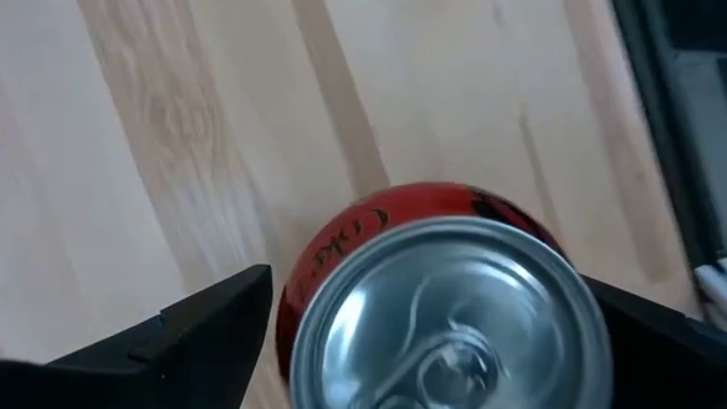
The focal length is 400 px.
Prompt: I'd like the distance from the camera to the lone red can near (446, 316). Reply in plain English.
Response: Approximately 7 centimeters.

Prompt: Tell me the distance from the viewpoint to the surface at (448, 236). Reply in plain English.
Response: 7 centimeters.

Prompt: I'd like the distance from the camera to the surface at (122, 282). Reply in plain English.
Response: It's roughly 19 centimeters from the lens.

Prompt: Work out how far the surface at (602, 158) is from the camera's viewpoint. Reply in plain English.
Response: Roughly 20 centimeters from the viewpoint.

Prompt: how far between the surface at (382, 289) and the surface at (695, 292)
Reply in plain English.
Response: It's about 21 centimeters.

Prompt: Give me the range from the camera to the surface at (695, 292). Reply in plain English.
Response: Around 20 centimeters.

Prompt: Give me the depth of the surface at (164, 292). Reply in plain English.
Response: Roughly 19 centimeters.

